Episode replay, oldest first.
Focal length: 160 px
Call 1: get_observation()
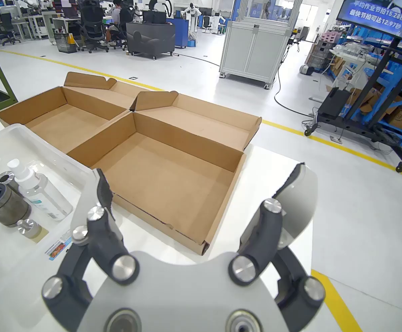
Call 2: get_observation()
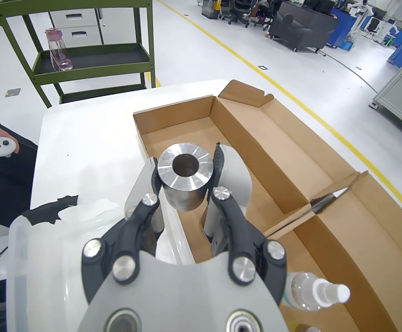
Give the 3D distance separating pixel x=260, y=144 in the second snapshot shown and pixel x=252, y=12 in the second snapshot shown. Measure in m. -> 4.39 meters
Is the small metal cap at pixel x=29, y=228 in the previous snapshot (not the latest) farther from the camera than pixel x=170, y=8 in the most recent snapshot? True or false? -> false
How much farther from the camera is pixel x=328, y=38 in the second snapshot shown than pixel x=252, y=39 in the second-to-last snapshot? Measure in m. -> 0.42 meters
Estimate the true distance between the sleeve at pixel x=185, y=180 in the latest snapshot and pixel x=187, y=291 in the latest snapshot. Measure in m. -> 0.06 meters
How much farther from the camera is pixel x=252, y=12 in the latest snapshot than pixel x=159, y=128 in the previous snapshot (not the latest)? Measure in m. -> 2.72 meters
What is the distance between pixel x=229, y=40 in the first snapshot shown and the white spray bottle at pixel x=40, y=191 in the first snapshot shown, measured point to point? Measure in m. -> 2.70 meters
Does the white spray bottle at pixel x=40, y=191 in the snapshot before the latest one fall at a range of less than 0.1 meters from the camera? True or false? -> false
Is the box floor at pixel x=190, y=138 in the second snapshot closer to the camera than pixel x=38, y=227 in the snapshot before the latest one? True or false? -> false
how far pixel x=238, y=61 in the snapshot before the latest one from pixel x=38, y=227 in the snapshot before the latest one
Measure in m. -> 2.76 meters
